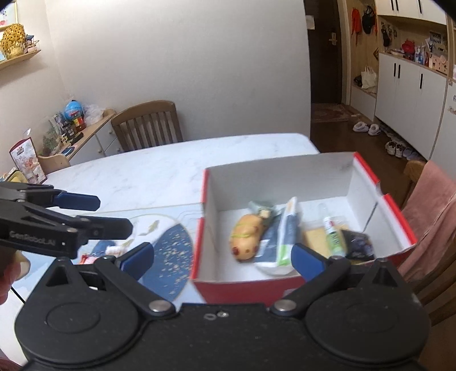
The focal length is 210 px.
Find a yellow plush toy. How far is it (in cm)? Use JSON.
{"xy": [246, 238], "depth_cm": 32.2}
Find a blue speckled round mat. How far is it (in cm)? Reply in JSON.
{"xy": [173, 253], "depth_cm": 37.3}
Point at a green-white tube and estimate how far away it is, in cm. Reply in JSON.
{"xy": [333, 233], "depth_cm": 29.0}
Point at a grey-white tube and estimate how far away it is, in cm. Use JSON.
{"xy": [285, 237], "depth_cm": 28.6}
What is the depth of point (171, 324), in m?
0.05
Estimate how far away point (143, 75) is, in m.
1.10
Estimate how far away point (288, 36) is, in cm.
95.3
